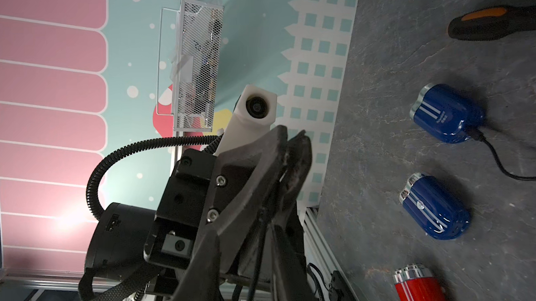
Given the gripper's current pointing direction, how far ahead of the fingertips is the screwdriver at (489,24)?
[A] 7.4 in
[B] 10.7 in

A

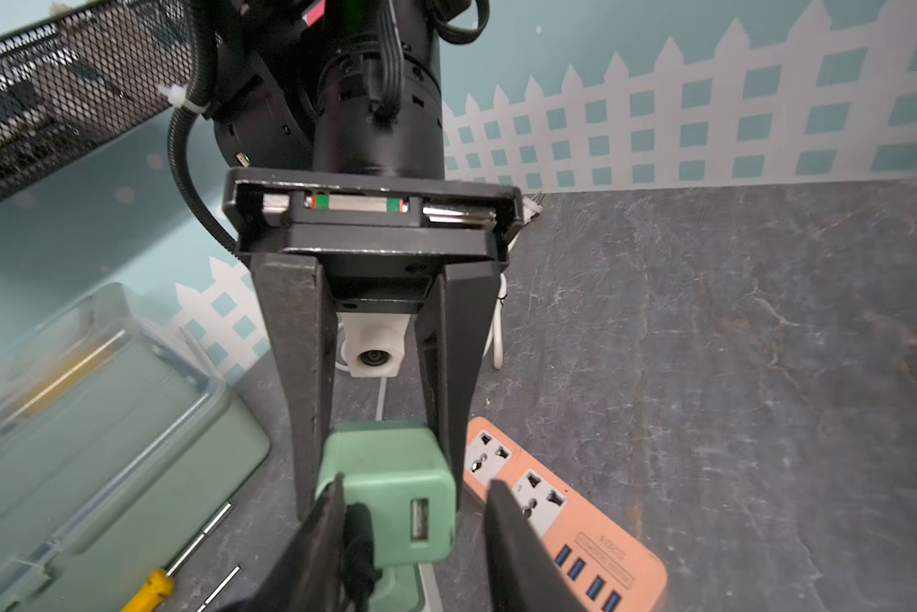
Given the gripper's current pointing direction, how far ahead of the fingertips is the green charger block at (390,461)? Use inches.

0.5 in

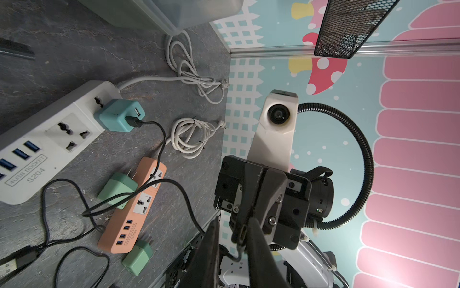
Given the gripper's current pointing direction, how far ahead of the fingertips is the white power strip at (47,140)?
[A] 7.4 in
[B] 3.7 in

B

